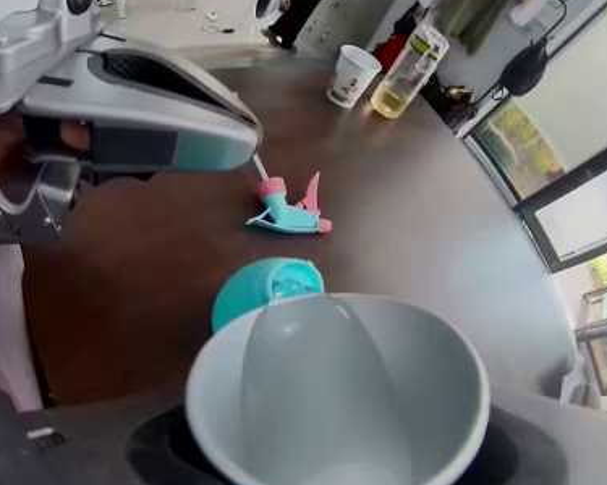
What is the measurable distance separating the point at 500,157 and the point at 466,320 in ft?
8.684

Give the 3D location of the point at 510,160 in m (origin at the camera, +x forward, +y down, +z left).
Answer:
(1.895, -0.872, -2.061)

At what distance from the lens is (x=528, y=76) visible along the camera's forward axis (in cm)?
107.2

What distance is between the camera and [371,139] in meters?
0.392

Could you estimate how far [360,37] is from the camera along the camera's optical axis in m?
2.368

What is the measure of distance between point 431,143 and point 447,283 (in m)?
0.319

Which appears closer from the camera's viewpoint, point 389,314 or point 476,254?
point 389,314

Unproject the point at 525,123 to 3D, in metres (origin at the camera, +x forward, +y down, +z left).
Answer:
(1.629, -1.179, -2.041)

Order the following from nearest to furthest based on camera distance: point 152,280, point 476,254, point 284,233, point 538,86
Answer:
point 152,280 < point 284,233 < point 476,254 < point 538,86

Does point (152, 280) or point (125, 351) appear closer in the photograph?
point (125, 351)

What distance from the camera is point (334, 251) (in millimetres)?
279

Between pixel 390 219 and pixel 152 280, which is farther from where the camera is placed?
pixel 390 219

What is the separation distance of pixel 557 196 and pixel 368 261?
257.6 centimetres

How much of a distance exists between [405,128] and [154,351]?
21.07 inches

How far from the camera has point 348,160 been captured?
351 millimetres

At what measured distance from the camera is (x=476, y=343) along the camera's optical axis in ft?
0.928

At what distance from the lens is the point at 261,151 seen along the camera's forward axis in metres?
0.311

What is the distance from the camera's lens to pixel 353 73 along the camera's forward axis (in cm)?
34.5

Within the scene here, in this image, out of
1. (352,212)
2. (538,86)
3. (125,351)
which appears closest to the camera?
(125,351)

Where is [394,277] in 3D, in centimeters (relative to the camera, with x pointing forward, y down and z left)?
(28.8, 4.3, -11.3)

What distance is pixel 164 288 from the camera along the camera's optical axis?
0.213 metres

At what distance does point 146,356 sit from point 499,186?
292.0 centimetres

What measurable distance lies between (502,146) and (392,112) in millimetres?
2470
